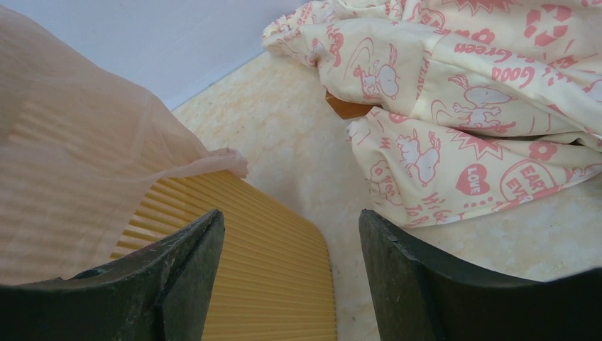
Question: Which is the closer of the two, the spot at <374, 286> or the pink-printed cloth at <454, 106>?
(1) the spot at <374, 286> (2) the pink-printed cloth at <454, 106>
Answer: 1

